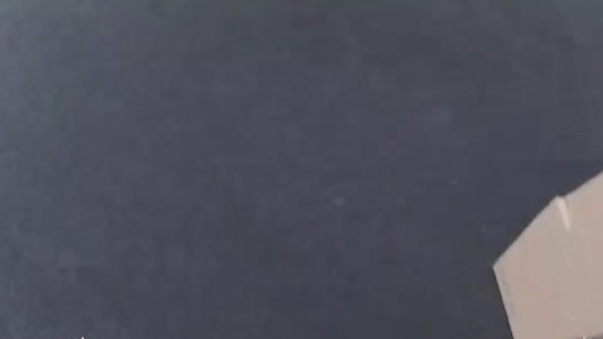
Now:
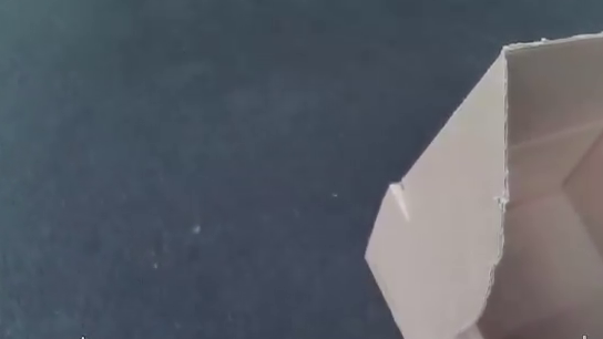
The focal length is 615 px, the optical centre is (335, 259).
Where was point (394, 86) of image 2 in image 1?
[528, 120]
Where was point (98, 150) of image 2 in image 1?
[243, 100]
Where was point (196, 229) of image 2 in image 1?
[335, 200]
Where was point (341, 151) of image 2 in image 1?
[479, 164]
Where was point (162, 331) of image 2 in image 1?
[285, 288]
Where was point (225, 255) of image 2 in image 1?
[361, 230]
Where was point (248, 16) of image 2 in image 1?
[402, 20]
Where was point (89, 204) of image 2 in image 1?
[227, 148]
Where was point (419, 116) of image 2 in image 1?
[548, 152]
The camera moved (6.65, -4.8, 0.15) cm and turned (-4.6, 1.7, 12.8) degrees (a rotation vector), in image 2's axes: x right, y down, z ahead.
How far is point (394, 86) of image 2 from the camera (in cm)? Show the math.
Match in image 1: (528, 120)
Lens distortion: too large to triangulate
Depth ≈ 46.6 cm
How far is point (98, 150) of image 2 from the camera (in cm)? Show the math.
Match in image 1: (243, 100)
Lens distortion: too large to triangulate
Depth ≈ 40.5 cm
